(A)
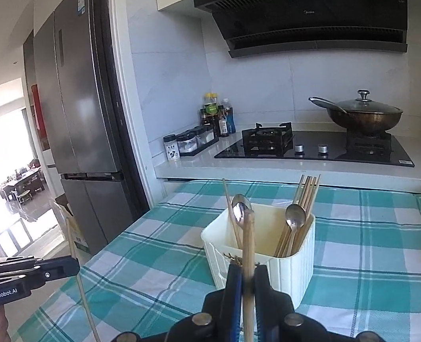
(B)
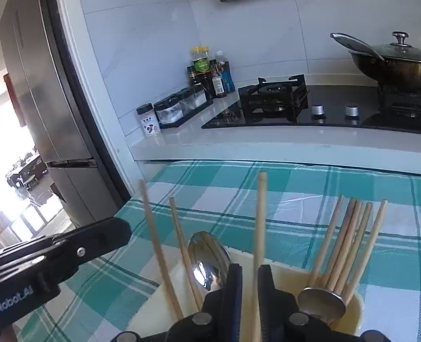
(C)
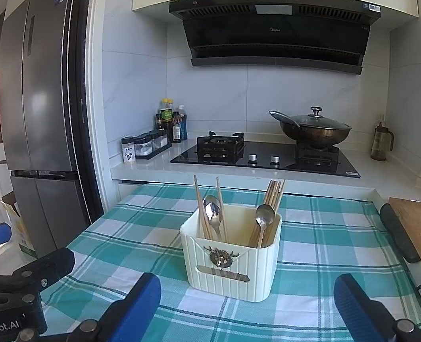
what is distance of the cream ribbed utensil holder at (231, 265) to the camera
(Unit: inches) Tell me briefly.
Around 14.5 in.
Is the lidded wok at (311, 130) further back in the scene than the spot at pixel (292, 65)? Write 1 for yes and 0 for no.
0
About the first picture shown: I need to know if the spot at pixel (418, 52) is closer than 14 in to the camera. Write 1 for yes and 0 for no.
0
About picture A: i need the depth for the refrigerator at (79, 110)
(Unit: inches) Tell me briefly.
Around 43.5 in.
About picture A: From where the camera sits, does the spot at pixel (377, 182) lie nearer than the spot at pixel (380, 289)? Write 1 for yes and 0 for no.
0
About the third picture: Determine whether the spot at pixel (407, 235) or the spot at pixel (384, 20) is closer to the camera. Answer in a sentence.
It's the spot at pixel (407, 235).
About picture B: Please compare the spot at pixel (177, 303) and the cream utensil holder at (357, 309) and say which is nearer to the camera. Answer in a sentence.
The nearer one is the cream utensil holder at (357, 309).
